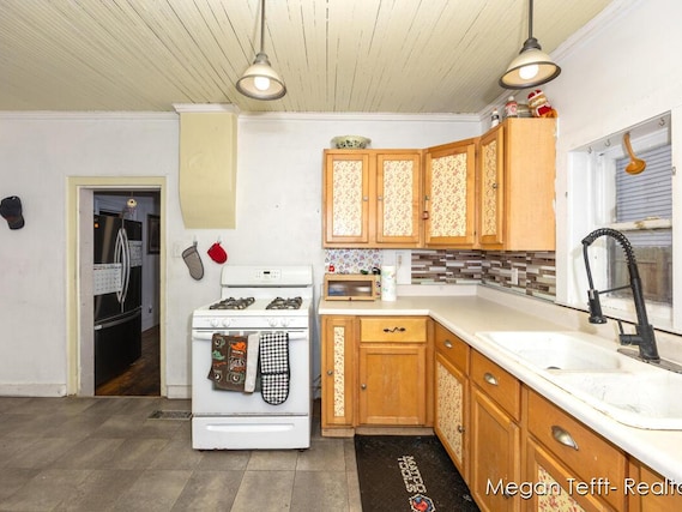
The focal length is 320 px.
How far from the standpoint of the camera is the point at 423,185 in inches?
102

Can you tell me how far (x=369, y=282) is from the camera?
265 centimetres

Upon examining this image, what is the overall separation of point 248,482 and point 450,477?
3.76 ft

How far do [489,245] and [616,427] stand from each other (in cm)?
145

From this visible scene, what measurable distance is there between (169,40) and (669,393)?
9.16ft

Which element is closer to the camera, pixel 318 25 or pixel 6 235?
pixel 318 25

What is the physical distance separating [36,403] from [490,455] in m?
3.42

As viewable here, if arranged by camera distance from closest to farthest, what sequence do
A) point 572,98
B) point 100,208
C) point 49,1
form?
point 49,1 < point 572,98 < point 100,208

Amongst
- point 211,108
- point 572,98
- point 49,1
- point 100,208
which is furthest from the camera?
point 100,208

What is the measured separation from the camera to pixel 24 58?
1.94m

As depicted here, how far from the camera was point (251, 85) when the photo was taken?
1514 mm

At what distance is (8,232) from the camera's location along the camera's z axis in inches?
106

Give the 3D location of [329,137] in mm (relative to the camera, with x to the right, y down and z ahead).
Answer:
(-113, -1043, 2850)

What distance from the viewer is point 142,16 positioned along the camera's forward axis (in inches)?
64.3

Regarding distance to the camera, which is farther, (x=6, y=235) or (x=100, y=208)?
(x=100, y=208)

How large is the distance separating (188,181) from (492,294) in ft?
8.64

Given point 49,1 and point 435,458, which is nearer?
point 49,1

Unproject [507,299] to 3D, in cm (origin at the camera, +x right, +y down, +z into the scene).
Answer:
(121, 32, 244)

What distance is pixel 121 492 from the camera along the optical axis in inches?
66.8

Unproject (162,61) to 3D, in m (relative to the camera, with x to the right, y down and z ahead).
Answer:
(-1.15, -1.25, 2.03)

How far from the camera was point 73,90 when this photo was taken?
2.35 m

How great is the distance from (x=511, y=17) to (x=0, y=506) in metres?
3.62

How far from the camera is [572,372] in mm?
1220
